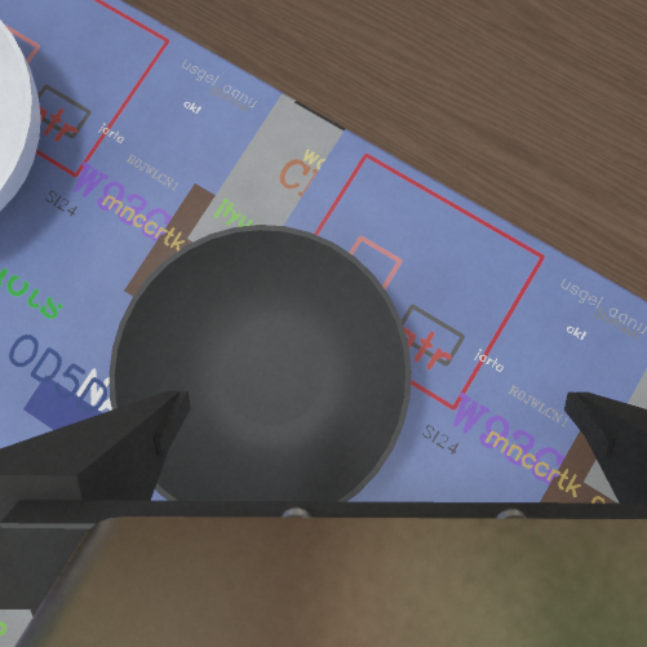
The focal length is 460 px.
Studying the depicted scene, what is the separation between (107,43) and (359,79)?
1116 mm

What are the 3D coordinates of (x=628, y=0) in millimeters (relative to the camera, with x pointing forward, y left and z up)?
(1252, -851, 900)

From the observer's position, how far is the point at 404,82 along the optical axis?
1.271 meters

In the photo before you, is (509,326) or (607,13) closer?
(509,326)

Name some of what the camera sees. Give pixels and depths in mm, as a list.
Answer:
- bowl (267, 367): 281 mm

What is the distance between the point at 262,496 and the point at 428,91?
129.2 centimetres

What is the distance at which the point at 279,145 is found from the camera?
0.296 metres

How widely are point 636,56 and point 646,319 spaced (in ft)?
4.536

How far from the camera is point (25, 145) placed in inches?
10.12

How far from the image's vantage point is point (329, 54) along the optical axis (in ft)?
4.232

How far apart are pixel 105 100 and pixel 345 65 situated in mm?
1155

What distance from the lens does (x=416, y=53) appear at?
4.184ft

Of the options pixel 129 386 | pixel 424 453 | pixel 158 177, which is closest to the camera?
pixel 129 386

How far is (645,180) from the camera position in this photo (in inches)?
47.60

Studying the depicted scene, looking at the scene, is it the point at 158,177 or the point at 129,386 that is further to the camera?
the point at 158,177

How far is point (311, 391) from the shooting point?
278 mm

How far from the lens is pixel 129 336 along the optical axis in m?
0.251

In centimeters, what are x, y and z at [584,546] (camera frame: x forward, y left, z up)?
(6.4, -3.6, -3.1)
